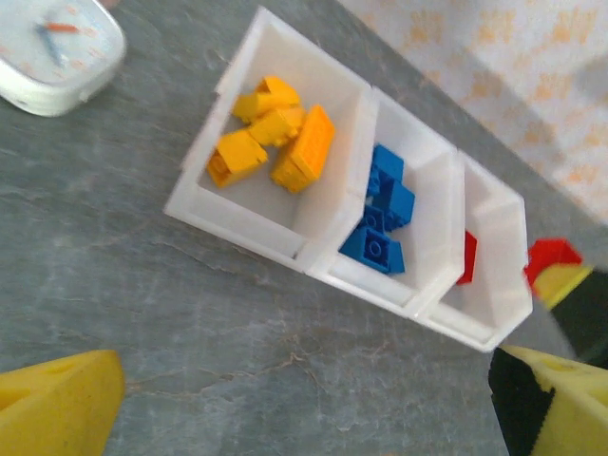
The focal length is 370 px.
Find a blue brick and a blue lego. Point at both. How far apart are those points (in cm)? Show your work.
Blue brick: pixel (389, 163), depth ≈ 39.7 cm
Blue lego: pixel (395, 199), depth ≈ 38.6 cm
Offset in the image plane ≈ 3.9 cm
Depth offset = 39.7 - 38.6 = 1.1 cm
Distance = √(offset in the image plane² + depth offset²) = √(3.9² + 1.1²) = 4.1 cm
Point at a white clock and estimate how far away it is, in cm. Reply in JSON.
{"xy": [62, 47], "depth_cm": 25.4}
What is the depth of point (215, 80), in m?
0.355
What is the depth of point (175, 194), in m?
0.257
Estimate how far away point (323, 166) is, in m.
0.337
